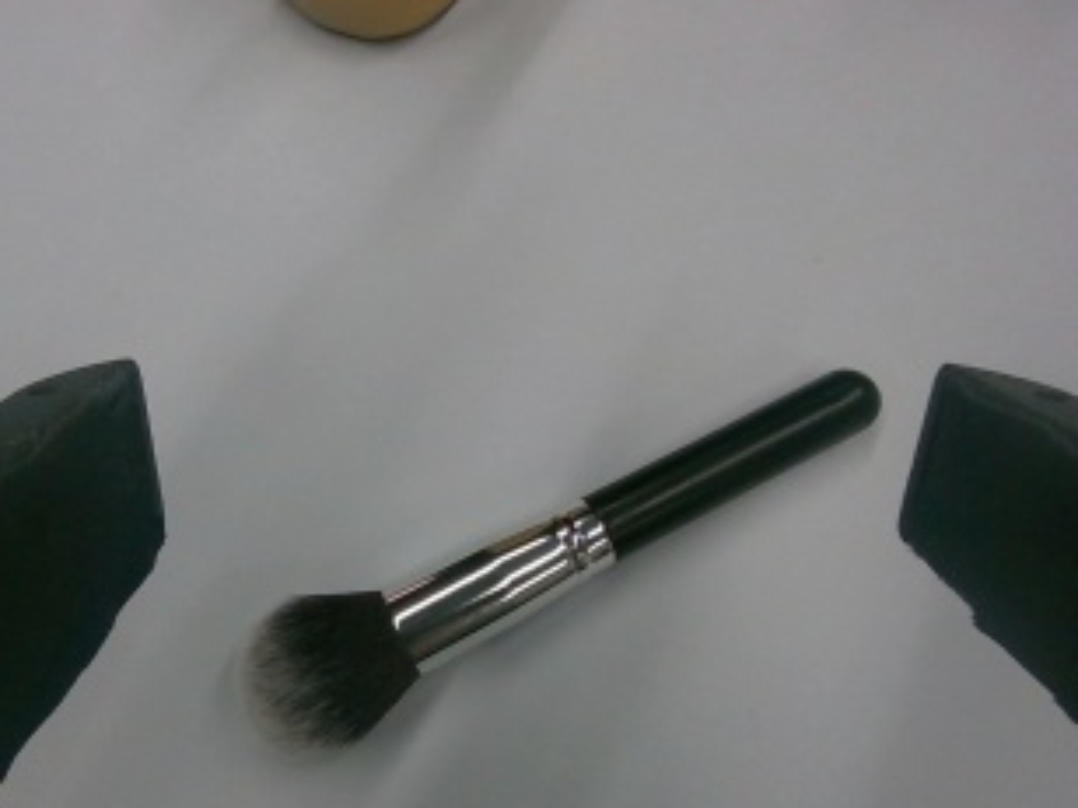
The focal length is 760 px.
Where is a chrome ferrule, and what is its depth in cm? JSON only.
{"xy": [488, 589], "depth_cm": 16.7}
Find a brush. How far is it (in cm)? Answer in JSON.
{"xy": [344, 648], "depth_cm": 15.9}
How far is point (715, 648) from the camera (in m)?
0.176
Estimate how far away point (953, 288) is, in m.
0.211
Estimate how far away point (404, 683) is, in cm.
16.2
